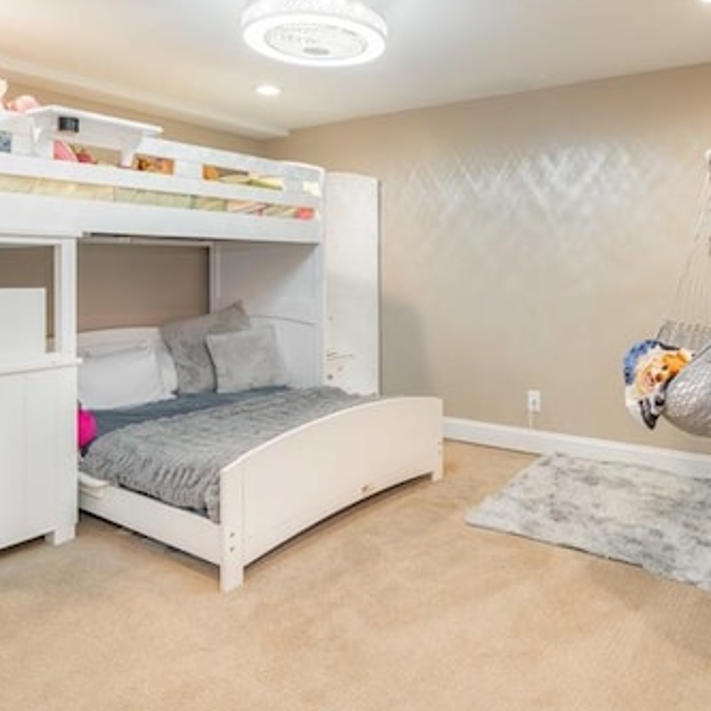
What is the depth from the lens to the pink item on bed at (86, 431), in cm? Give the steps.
Edge pixels: (81, 405), (81, 452)
Real size across the line of sight: about 21.9 cm
Size in the image = 452 - 405 = 47 px
Focal length: about 600 px
Depth = focal length * real size / size in the image = 600 * 21.9 / 47 = 279.6 cm
